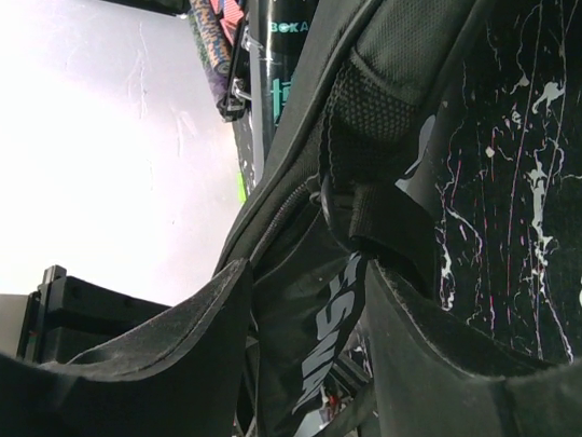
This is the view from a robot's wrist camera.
The distance from the camera to point (212, 113) comes out to 34 inches.
In camera coordinates, point (486, 202) has a depth of 12 inches.
Point (186, 151) appears at a camera distance of 34 inches.
Point (26, 153) lies at roughly 30 inches from the camera.
Between point (420, 372) and point (273, 12), the nearer to the camera turns out to be point (420, 372).
